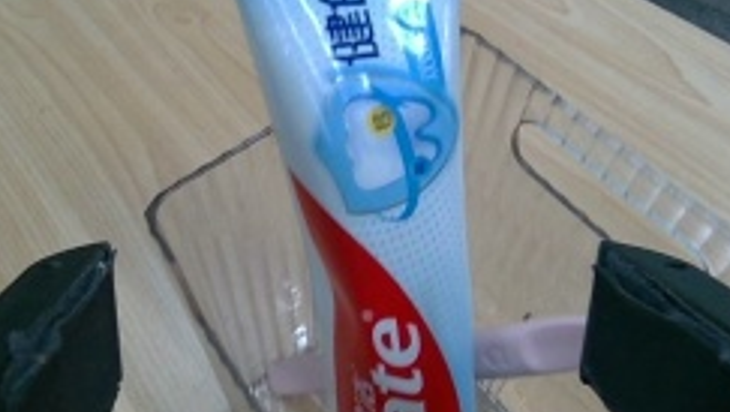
Need depth of the point at [686, 13] from the camera. Tell me briefly. -> Roughly 1368 mm.
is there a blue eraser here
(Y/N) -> N
Length of the straight line joining the point at [512, 70] and the point at [695, 1]? Tell me briefly. -> About 1433 mm apart.
Give a pixel on a toothpaste tube, and its distance along the optical axis in millimetres. -> [368, 260], 130 mm
